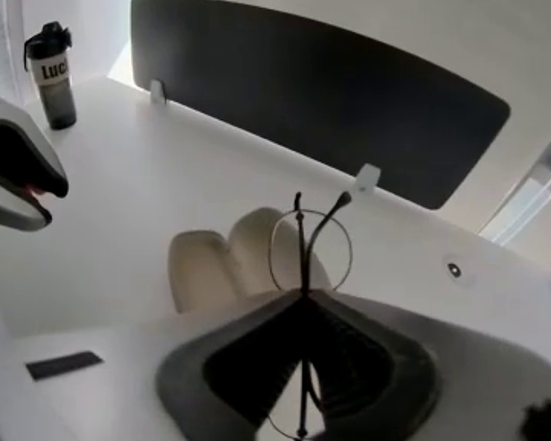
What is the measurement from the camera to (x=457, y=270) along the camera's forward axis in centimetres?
33.0

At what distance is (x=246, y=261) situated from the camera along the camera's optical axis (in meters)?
0.27

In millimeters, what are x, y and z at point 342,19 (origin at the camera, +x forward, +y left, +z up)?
(358, -134, 427)

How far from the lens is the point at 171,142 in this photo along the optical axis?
41.7cm

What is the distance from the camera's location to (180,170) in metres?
0.38

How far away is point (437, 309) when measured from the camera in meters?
0.28

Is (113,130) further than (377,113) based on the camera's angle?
Yes

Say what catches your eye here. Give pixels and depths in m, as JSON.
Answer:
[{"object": "case", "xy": [220, 264], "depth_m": 0.270}]

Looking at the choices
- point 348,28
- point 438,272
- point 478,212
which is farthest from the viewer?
point 478,212

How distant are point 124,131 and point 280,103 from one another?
325 mm

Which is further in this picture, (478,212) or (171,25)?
(478,212)

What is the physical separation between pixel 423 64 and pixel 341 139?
18.1cm

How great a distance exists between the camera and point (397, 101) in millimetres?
281

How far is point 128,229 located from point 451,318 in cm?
46.5

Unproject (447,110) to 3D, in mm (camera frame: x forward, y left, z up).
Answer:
(253, -252, 153)

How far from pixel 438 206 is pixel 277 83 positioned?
37.9 cm

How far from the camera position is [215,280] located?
10.25 inches

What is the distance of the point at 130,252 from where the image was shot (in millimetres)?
277
